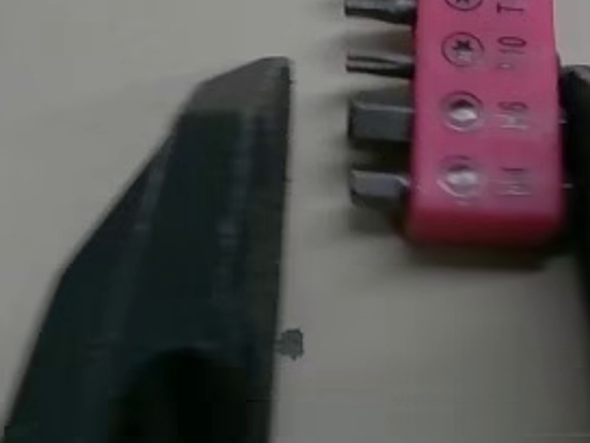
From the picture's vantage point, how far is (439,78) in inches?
3.84

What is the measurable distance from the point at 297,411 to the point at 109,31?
5.5cm

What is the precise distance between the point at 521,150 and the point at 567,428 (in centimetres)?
3.0

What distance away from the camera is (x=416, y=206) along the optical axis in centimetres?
9.0

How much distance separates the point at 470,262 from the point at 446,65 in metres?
0.024

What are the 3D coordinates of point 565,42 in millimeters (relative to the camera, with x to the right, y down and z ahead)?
(32, -21, 95)

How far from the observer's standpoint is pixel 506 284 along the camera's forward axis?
0.090 meters

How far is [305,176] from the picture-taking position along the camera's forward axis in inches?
3.86

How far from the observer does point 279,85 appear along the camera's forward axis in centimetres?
9.8

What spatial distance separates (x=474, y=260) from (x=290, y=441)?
0.027 meters

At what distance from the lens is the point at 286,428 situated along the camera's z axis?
88 mm

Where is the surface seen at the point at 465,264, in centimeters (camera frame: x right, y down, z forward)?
(1.9, 0.5, 9.1)

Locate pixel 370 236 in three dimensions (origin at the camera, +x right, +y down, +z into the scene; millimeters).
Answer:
(8, 2, 93)

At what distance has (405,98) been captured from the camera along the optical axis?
100 millimetres

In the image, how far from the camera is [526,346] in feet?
0.290

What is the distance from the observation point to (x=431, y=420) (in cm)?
8.7
